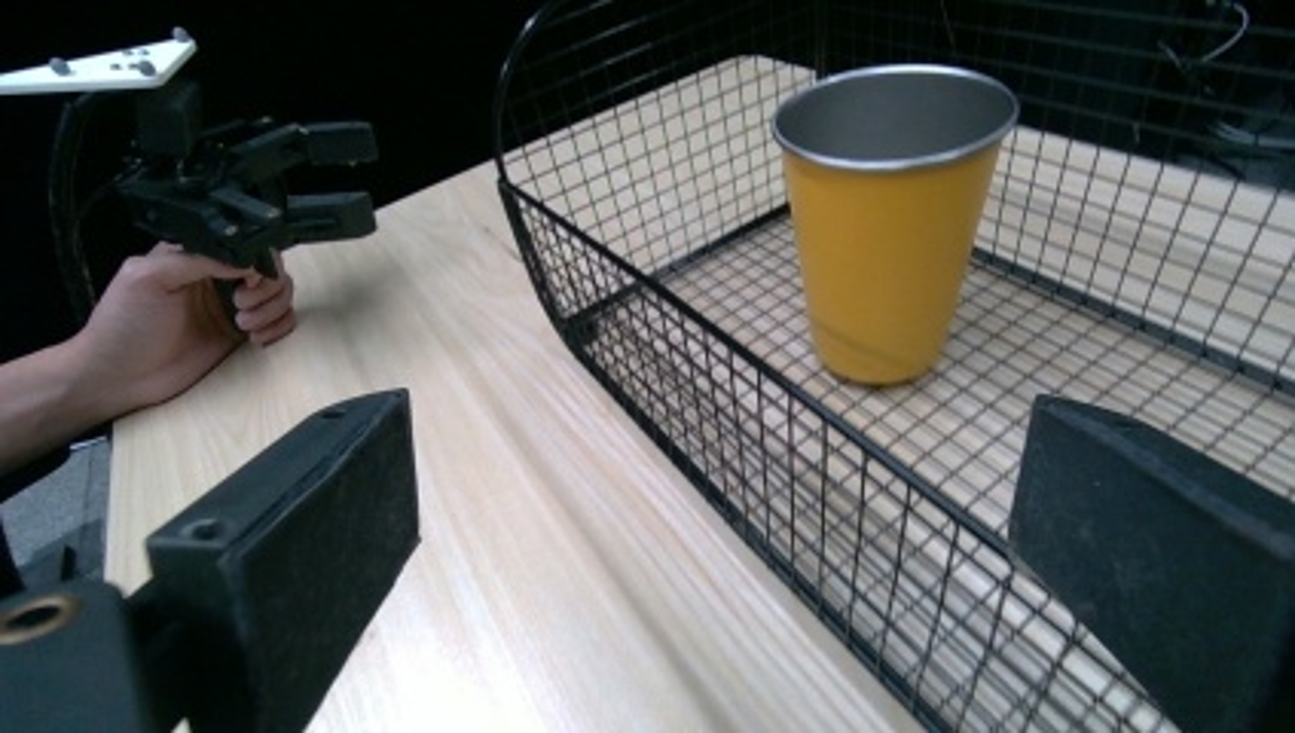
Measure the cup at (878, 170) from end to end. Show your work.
Real span ≈ 12.7 cm
Edge pixels: (819, 358), (912, 64)
Span in the image = √((912 − 819)² + (358 − 64)²) = 308 px
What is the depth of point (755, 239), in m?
0.413
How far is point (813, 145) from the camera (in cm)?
28.3
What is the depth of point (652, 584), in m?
0.255
